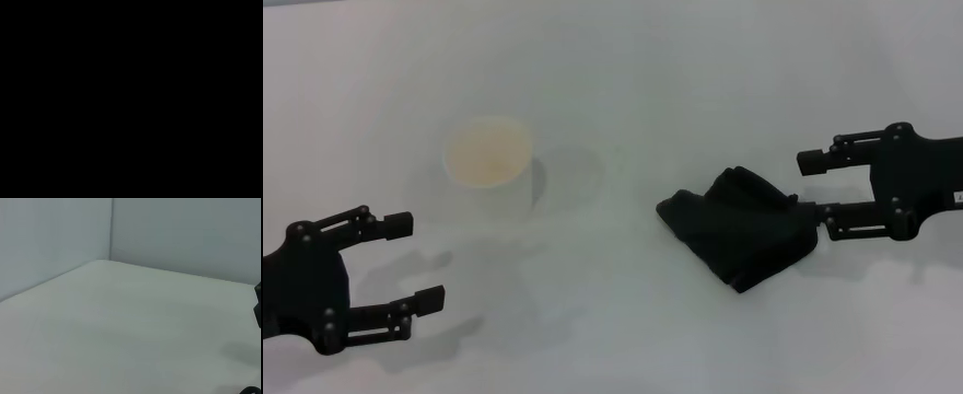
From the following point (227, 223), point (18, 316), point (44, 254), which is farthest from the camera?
point (227, 223)

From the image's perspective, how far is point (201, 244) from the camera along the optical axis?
96.0cm

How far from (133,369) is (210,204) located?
0.430m

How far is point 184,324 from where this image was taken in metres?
0.732

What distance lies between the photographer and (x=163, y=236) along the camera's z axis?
0.982 meters

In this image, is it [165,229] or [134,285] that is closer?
[134,285]

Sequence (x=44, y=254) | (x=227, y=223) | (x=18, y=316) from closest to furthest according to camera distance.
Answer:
(x=18, y=316), (x=44, y=254), (x=227, y=223)

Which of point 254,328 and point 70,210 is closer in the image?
point 254,328

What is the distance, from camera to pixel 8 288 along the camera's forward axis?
76.5 cm

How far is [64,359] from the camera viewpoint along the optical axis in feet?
1.981

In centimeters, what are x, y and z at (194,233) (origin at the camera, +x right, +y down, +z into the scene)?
(10.7, -10.4, 96.0)

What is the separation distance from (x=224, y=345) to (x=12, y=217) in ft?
1.019

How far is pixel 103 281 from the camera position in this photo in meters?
0.883

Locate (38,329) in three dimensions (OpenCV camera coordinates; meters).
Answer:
(-0.107, 0.039, 0.676)

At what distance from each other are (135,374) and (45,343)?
117 mm

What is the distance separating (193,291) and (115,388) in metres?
0.348

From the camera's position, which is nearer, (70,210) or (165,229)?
(70,210)

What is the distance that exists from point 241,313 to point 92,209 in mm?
308

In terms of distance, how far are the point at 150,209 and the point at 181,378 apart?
1.509 ft

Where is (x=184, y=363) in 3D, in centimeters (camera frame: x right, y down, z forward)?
(5.7, 7.2, 61.7)

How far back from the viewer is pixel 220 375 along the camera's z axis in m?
0.595

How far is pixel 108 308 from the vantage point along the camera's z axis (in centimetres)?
76.5

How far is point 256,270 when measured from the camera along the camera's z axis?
93.5 cm
